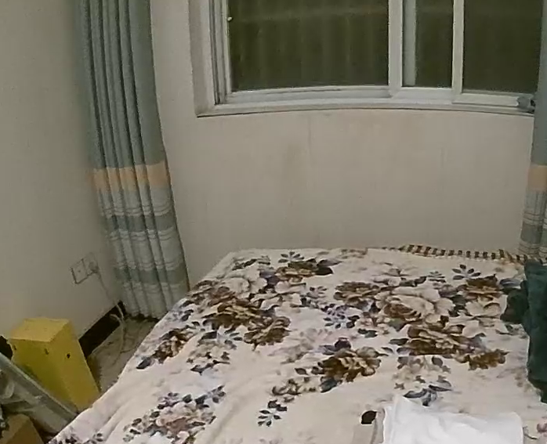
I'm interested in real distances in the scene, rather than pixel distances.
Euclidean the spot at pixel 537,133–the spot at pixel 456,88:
0.36 meters.
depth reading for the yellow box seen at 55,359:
1.56 meters.
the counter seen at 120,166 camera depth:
Not in frame.
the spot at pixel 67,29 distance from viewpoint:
1.82 meters.
